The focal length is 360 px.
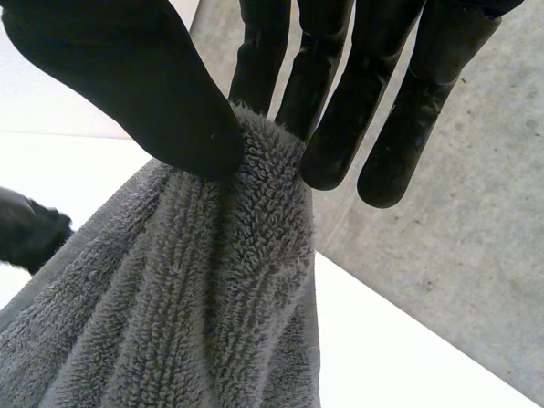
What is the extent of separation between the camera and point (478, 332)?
0.653m

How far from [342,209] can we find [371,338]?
10.37 inches

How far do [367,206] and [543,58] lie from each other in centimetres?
37.5

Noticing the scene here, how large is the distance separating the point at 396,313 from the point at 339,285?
122 mm

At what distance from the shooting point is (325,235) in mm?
785

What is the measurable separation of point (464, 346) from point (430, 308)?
0.282 ft

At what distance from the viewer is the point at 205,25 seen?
0.895m

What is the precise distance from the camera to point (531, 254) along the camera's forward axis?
599mm

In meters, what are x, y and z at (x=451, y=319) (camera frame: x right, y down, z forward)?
(0.336, 0.217, 0.673)

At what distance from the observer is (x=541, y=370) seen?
0.611m

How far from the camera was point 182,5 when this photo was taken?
2.863 ft

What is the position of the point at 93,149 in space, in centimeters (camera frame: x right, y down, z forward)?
(-38.9, -12.0, 77.7)

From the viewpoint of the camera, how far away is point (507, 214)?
0.610 meters

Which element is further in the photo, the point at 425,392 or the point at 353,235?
the point at 353,235

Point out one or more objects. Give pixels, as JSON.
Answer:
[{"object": "towel", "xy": [220, 302]}]

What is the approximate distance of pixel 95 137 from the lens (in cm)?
84.1
